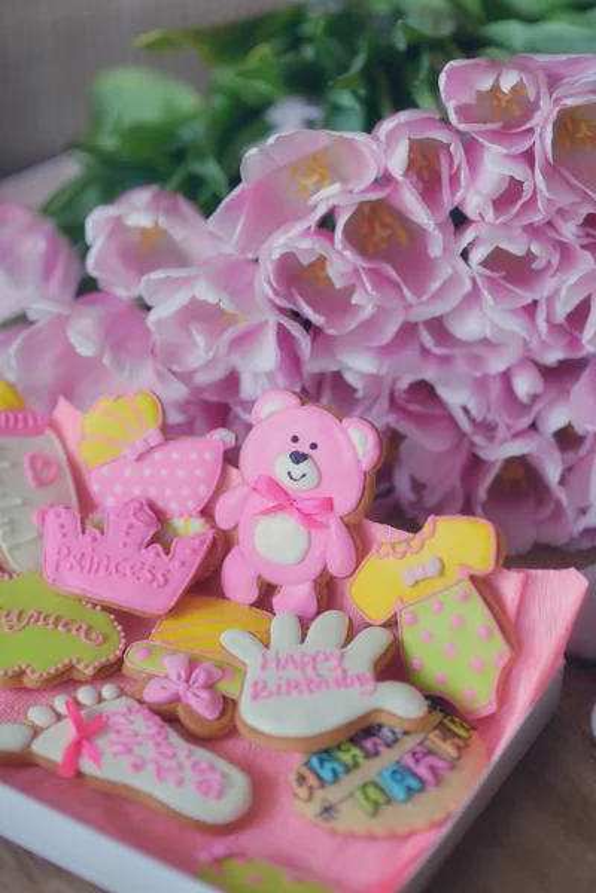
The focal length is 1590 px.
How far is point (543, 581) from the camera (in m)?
0.659
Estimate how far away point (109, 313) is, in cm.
76.7
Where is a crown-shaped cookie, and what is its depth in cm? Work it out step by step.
Location: (119, 558)
Edge pixels: (43, 546), (195, 570)
Size in the image = √((195 − 43)² + (570 − 546)²) = 154 px
Physical size ≈ 6.8 cm
Distance = focal length × physical size / size in the image = 1590 × 6.8 / 154 = 70.2 cm
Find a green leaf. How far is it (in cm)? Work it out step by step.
Location: (137, 101)
Edge pixels: (91, 112), (195, 91)
Size in the image = √((195 − 91)² + (112 − 91)²) = 106 px
Physical size ≈ 5.7 cm
Distance = focal length × physical size / size in the image = 1590 × 5.7 / 106 = 85.5 cm
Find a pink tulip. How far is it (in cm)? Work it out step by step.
Location: (294, 185)
Edge pixels: (212, 231), (373, 140)
Size in the image = √((373 − 212)² + (231 − 140)²) = 185 px
Physical size ≈ 8.4 cm
Distance = focal length × physical size / size in the image = 1590 × 8.4 / 185 = 72.2 cm
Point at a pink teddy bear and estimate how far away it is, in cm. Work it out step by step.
Location: (295, 500)
Edge pixels: (274, 607), (322, 408)
Size in the image = √((322 − 274)² + (607 − 408)²) = 205 px
Physical size ≈ 9.0 cm
Distance = focal length × physical size / size in the image = 1590 × 9.0 / 205 = 69.8 cm
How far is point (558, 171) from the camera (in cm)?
69.0
